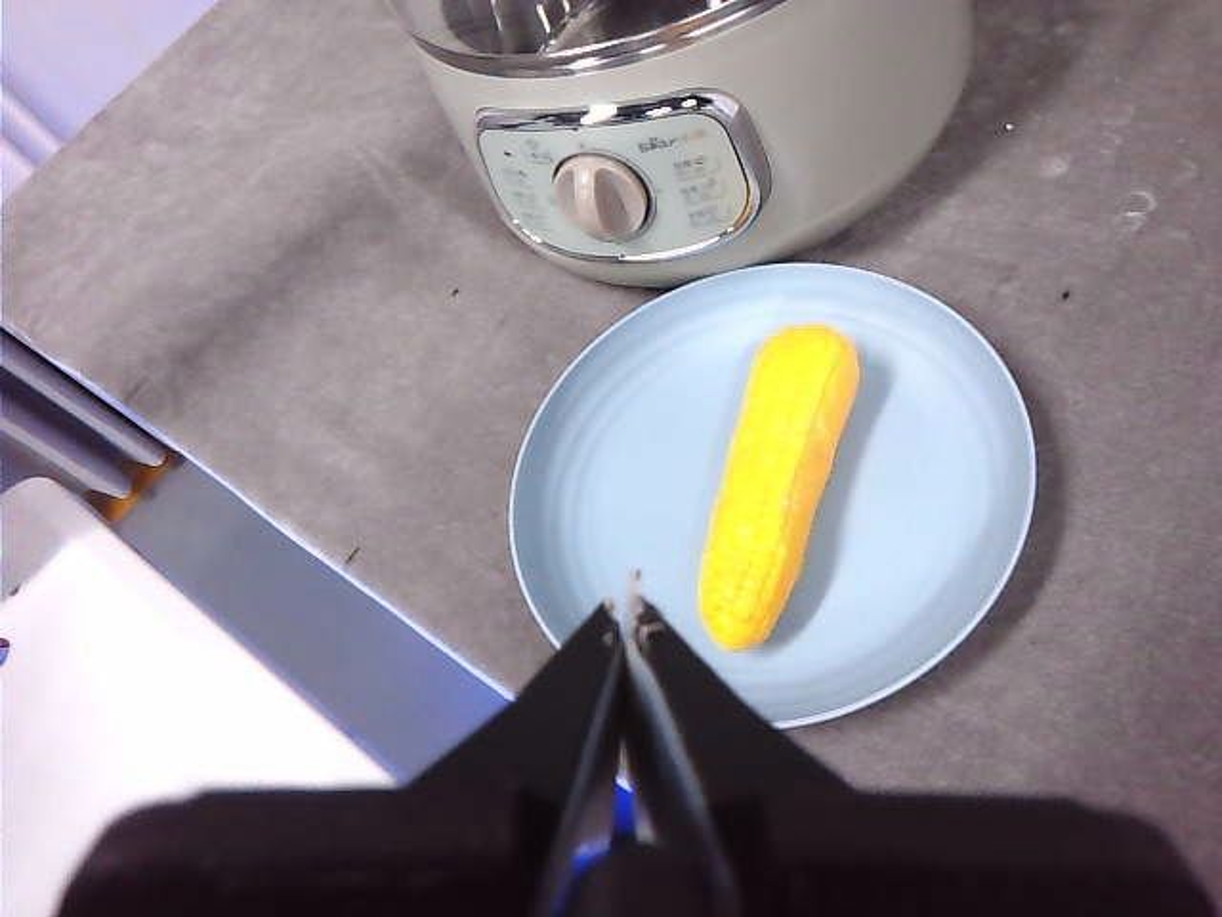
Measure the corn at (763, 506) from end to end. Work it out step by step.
Real span ≈ 13.0 cm
Endpoints: (721, 644), (820, 325)
Apparent span = sqrt((820 - 721)^2 + (644 - 325)^2) = 334 px
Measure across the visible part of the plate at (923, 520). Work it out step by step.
Real span ≈ 19.9 cm
Endpoints: (546, 396), (1010, 566)
Apparent span = sqrt((1010 - 546)^2 + (566 - 396)^2) = 494 px
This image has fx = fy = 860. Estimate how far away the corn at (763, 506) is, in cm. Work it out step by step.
Depth = focal length * real span / apparent span = 860 * 13.0 / 334 = 33.5 cm
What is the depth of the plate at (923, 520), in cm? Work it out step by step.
Depth = focal length * real span / apparent span = 860 * 19.9 / 494 = 34.6 cm
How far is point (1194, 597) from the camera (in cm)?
28.1
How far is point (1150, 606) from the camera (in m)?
0.284
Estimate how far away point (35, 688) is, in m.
0.444
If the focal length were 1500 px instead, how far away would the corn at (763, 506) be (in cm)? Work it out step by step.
Depth = focal length * real span / apparent span = 1500 * 13.0 / 334 = 58.4 cm
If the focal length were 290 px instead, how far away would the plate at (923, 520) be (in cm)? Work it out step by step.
Depth = focal length * real span / apparent span = 290 * 19.9 / 494 = 11.7 cm
